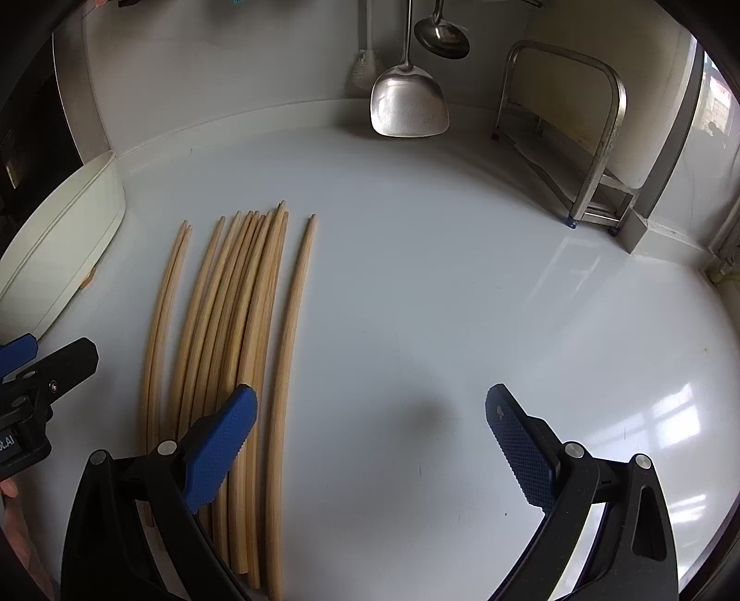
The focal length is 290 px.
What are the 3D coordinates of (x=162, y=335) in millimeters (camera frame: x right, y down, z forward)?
(-131, 13, 144)

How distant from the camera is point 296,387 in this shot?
0.133 meters

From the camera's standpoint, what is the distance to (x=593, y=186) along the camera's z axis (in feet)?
0.568

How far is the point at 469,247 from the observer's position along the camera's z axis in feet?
0.626

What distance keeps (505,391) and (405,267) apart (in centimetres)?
10.3

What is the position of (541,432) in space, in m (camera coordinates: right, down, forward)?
(0.056, 0.038, 0.075)

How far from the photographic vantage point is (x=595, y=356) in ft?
0.462

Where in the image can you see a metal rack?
(596,138)

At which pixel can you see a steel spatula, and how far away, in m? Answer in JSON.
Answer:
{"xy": [410, 107], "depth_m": 0.262}

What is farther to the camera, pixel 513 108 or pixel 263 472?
pixel 513 108

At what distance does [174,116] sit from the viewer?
0.288 m

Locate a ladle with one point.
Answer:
(441, 39)

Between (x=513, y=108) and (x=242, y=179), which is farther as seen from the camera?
(x=513, y=108)

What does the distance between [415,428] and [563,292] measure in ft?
0.468

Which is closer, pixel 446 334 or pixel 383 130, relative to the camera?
pixel 446 334

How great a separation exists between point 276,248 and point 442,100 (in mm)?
271

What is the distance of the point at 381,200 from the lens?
22.2cm

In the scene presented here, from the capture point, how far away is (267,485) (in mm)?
103

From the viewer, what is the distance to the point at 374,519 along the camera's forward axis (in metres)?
0.099

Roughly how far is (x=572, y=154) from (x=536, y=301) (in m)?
0.264
